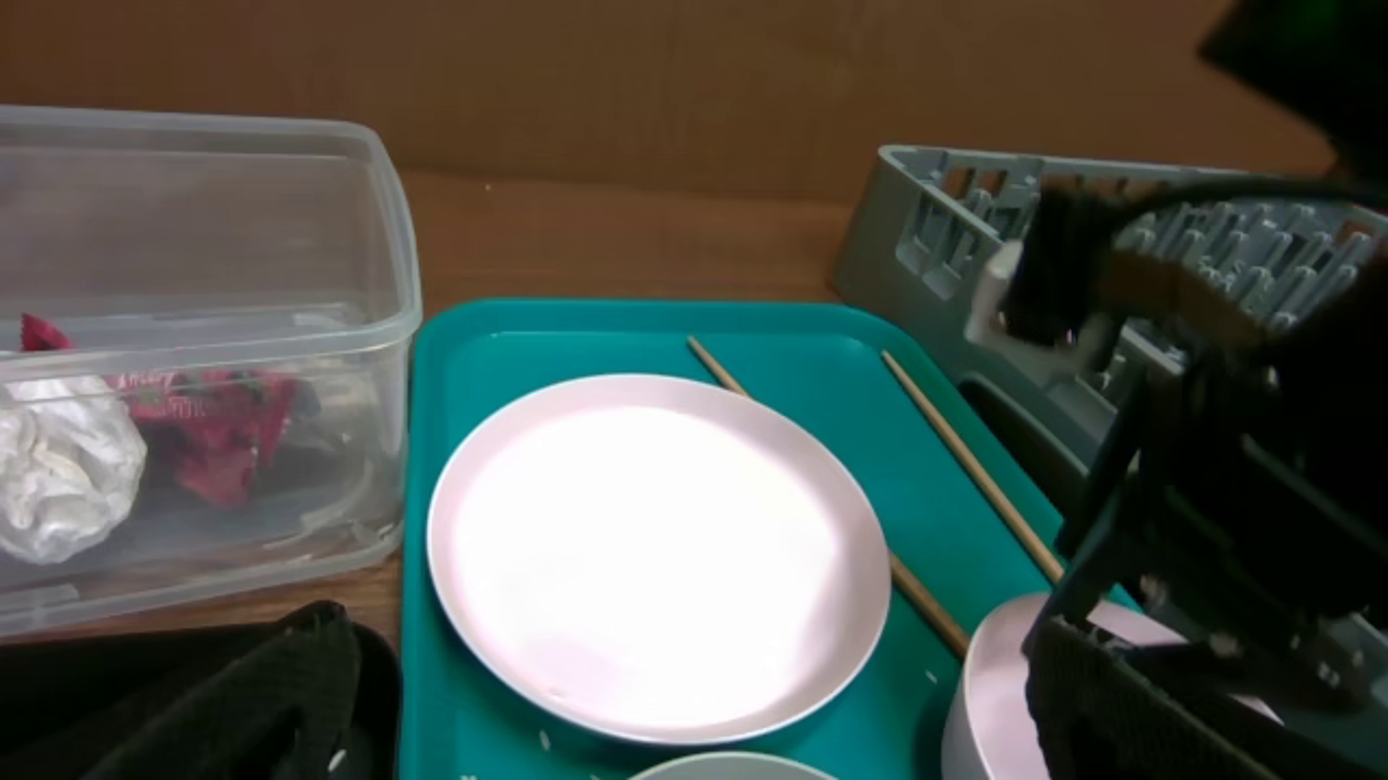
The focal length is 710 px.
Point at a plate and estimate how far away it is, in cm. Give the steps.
Location: (662, 573)
Edges: (437, 486), (879, 633)
Size in the image = √((879 − 437)² + (633 − 486)²) = 466 px
True size ≈ 17.9 cm
Distance from the camera = focal length × true size / size in the image = 710 × 17.9 / 466 = 27.3 cm
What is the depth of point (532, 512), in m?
0.295
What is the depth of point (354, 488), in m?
0.260
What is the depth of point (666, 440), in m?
0.344
